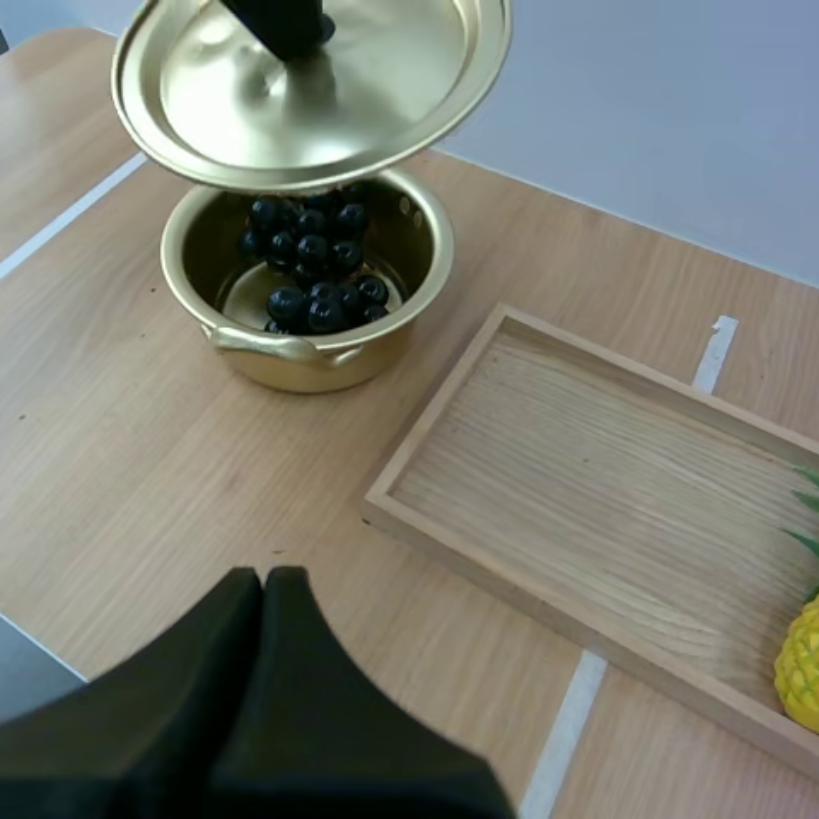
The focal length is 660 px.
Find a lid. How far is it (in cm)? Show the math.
Pixel: (376, 77)
Endpoints: (115, 96), (483, 96)
Span in pixels = 483 - 115 = 368 px
True span ≈ 15.5 cm
Distance from the camera = focal length * true span / span in pixels = 660 * 15.5 / 368 = 27.8 cm
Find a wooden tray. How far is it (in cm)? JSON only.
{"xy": [611, 499], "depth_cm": 35.2}
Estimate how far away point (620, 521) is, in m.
0.344
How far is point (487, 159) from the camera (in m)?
0.516
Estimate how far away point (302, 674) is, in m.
0.077
